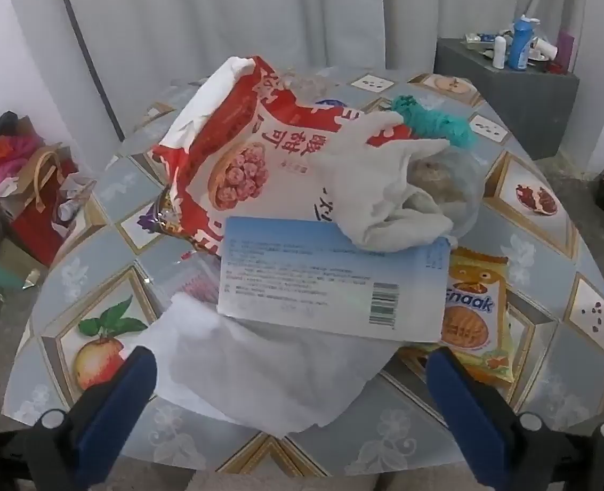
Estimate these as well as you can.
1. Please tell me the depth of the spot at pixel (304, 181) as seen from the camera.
26.1 centimetres.
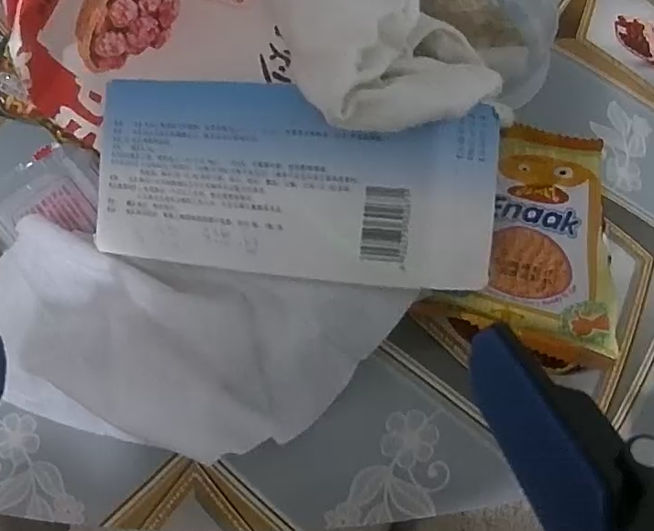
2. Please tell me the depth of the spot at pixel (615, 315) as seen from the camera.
20.8 centimetres.
